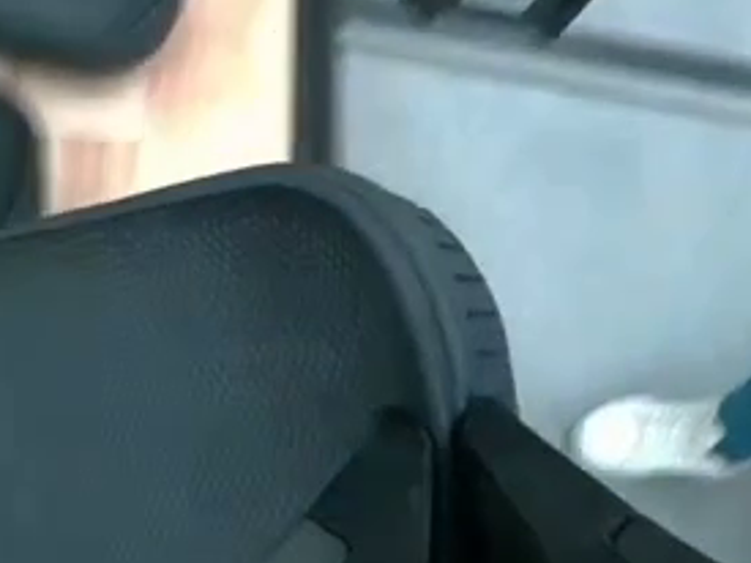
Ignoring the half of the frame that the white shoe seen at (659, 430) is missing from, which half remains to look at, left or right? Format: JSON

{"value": "right"}

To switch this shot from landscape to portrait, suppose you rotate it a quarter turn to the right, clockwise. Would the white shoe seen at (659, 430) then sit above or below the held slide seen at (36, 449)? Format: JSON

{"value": "below"}

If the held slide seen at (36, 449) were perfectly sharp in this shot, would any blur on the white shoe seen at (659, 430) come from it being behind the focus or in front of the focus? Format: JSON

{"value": "behind the focus"}

